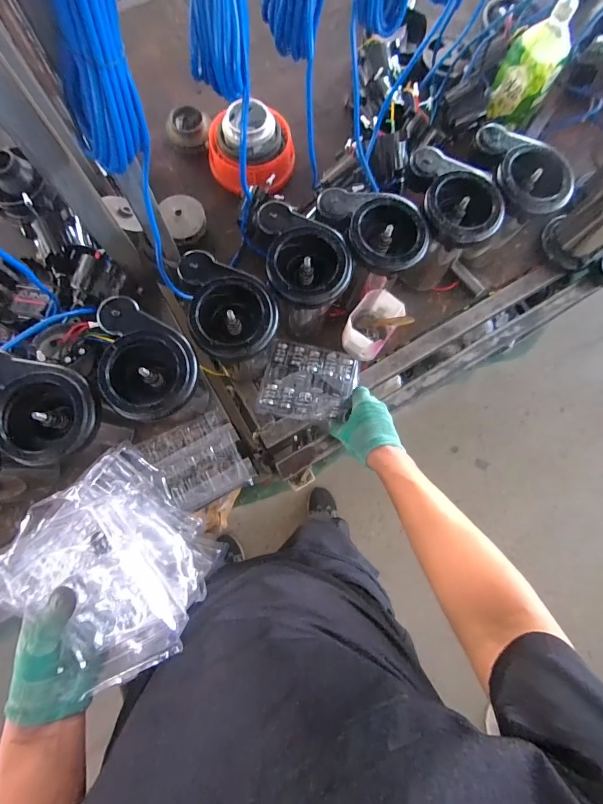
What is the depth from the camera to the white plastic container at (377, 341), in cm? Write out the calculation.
Edge pixels: (392, 294), (350, 355)
Actual span across the line of sight ≈ 13.1 cm
Span in pixels = √((392 − 350)² + (355 − 294)²) = 74 px
Focal length ≈ 360 px
Depth = focal length × actual span / span in pixels = 360 × 13.1 / 74 = 63.7 cm
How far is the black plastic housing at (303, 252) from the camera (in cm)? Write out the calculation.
Edge pixels: (309, 219), (309, 310)
Actual span across the line of sight ≈ 13.2 cm
Span in pixels = 310 − 219 = 91 px
Depth = focal length × actual span / span in pixels = 360 × 13.2 / 91 = 52.2 cm
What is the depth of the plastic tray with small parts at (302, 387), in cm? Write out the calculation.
Edge pixels: (263, 374), (351, 395)
Actual span across the line of sight ≈ 15.6 cm
Span in pixels = √((351 − 263)² + (395 − 374)²) = 90 px
Depth = focal length × actual span / span in pixels = 360 × 15.6 / 90 = 62.4 cm
